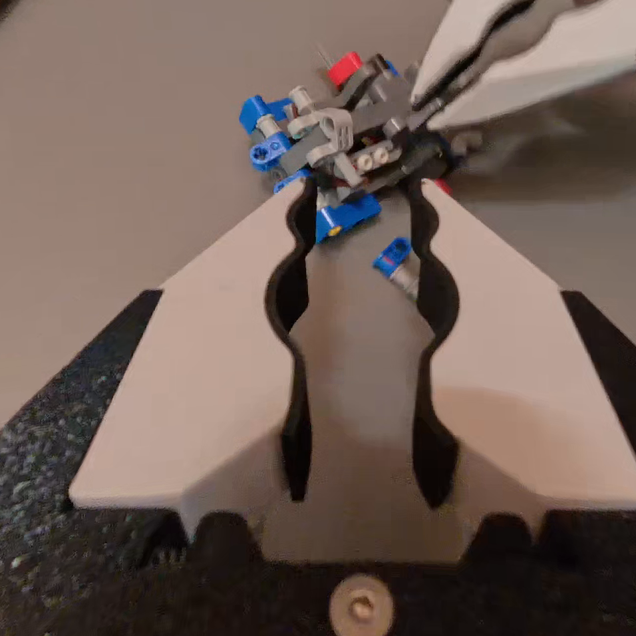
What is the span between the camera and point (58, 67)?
20.5cm

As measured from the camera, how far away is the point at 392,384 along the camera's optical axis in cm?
18.7

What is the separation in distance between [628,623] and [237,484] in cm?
4.3

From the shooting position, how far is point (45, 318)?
0.17 metres

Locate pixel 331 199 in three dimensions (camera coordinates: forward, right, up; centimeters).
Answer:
(18.9, 0.6, 4.4)

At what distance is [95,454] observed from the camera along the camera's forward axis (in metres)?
0.07

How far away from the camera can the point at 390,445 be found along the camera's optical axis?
0.18 m

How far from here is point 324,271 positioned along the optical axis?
198 mm

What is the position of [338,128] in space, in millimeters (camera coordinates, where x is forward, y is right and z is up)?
(171, 7, 64)

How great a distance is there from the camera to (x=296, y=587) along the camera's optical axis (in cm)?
5.6

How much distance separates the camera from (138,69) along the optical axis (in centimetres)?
21.3

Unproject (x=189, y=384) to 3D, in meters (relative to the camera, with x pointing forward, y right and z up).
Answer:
(0.082, -0.018, -0.009)

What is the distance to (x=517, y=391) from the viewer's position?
7.7 centimetres
